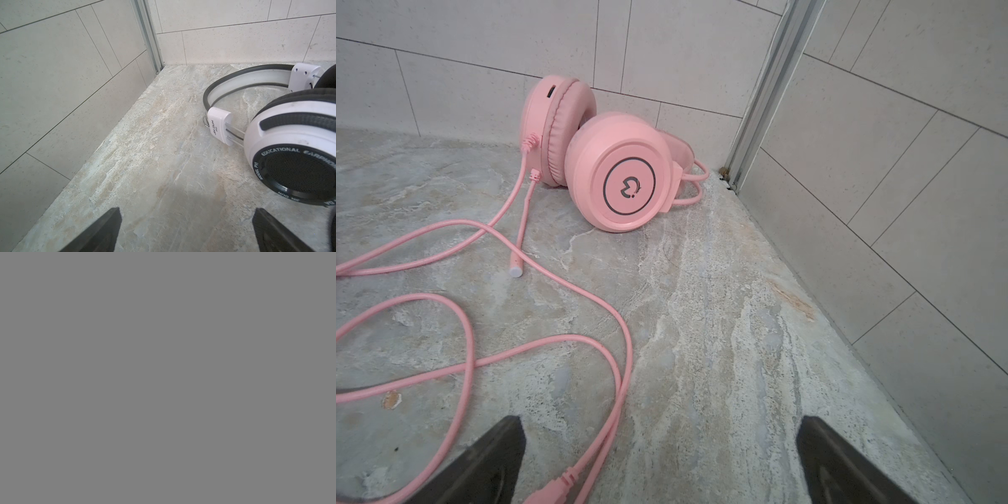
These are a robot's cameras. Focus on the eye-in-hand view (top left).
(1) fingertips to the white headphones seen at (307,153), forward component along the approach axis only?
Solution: 1.9 centimetres or so.
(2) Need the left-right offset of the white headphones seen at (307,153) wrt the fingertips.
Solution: 8.5 centimetres right, more or less.
